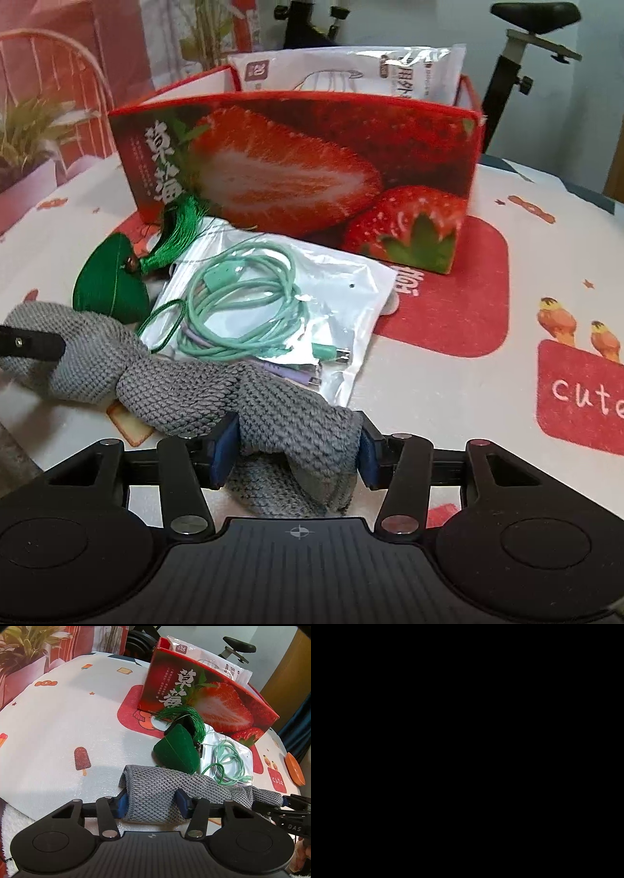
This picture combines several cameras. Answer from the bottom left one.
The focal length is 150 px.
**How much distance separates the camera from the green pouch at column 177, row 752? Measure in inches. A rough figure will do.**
7 inches

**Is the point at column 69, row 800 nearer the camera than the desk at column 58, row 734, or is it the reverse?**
The point at column 69, row 800

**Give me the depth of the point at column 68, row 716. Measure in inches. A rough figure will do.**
8 inches

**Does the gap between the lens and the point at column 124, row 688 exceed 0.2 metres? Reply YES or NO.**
YES

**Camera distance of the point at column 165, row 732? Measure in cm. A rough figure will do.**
25 centimetres

